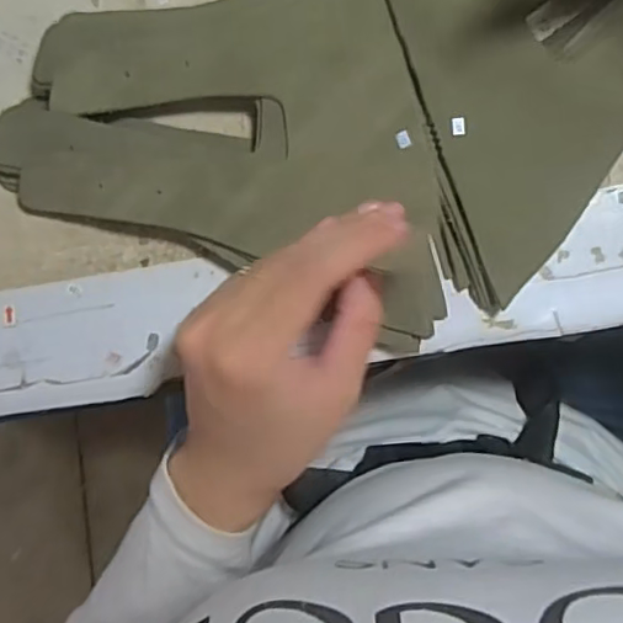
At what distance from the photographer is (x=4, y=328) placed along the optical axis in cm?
34.0

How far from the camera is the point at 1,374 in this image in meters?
0.34

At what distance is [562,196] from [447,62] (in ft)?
0.26

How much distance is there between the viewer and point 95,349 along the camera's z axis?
1.103 ft

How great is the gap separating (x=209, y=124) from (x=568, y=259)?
0.18m

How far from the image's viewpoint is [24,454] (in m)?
1.27

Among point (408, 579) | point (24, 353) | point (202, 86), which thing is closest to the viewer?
point (408, 579)

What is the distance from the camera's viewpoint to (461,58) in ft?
0.98

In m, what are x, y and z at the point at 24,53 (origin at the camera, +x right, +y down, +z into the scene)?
(-0.142, -0.129, 0.332)

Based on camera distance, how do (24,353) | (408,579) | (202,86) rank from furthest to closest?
(24,353) → (202,86) → (408,579)

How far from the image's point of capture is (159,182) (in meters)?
0.31

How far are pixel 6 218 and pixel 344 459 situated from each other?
21.5cm

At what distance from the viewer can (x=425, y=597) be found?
23.0cm

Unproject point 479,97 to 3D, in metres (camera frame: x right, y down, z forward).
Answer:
(0.075, -0.097, 0.300)

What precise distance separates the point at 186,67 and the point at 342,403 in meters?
0.16

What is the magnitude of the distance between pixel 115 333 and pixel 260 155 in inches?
4.19

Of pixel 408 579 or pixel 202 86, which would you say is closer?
pixel 408 579

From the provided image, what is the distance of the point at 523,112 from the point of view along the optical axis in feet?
0.98

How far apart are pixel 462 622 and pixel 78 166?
0.764 feet

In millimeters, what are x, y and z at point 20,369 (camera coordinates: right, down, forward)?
(-136, 24, 342)

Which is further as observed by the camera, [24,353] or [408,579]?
[24,353]

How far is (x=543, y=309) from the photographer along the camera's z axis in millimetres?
318
